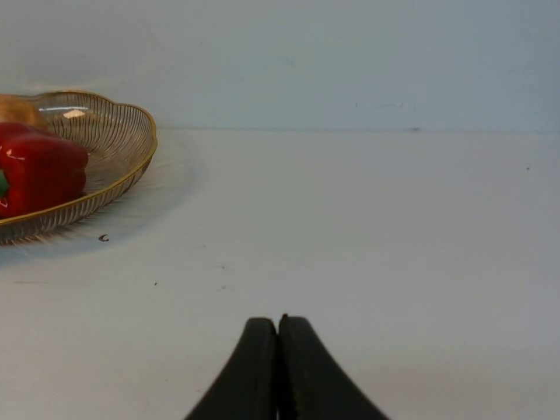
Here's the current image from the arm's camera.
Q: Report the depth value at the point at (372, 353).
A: 12.0 inches.
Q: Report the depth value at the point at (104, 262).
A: 14.7 inches.
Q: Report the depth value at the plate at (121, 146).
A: 19.6 inches.
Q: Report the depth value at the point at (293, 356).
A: 3.7 inches.
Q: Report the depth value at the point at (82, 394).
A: 11.0 inches.
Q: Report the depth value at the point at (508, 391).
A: 11.1 inches.
